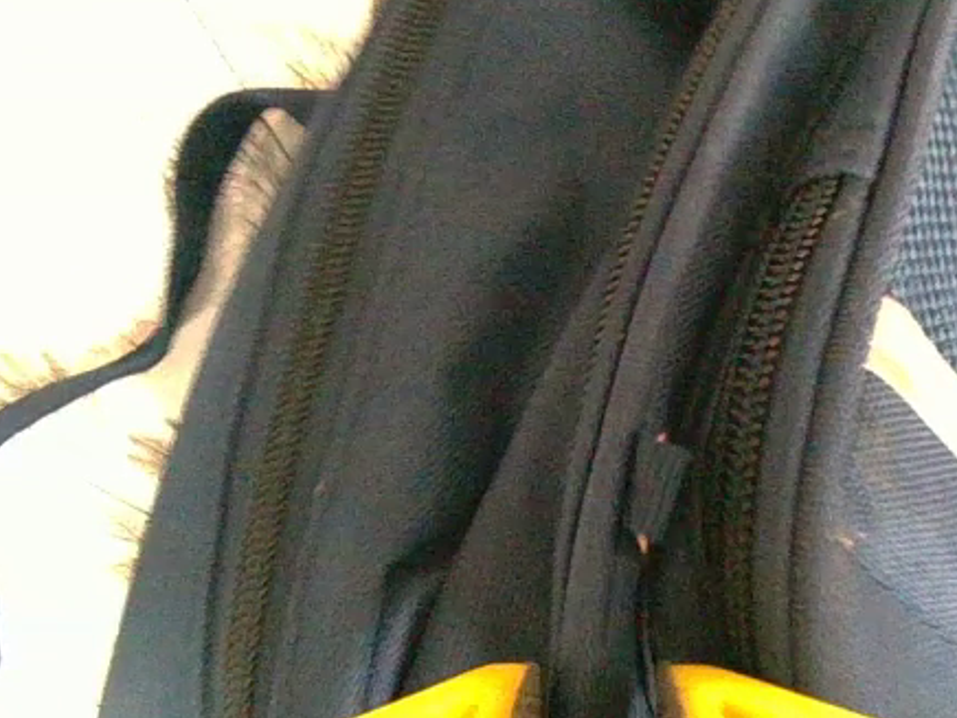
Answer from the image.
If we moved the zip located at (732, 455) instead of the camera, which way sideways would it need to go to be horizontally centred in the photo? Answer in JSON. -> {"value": "left"}
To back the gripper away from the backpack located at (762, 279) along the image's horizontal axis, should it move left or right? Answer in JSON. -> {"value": "left"}
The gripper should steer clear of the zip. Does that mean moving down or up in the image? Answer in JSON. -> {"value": "down"}
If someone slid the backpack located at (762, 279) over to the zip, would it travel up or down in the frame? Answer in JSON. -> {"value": "down"}
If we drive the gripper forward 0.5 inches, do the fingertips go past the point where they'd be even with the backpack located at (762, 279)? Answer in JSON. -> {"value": false}
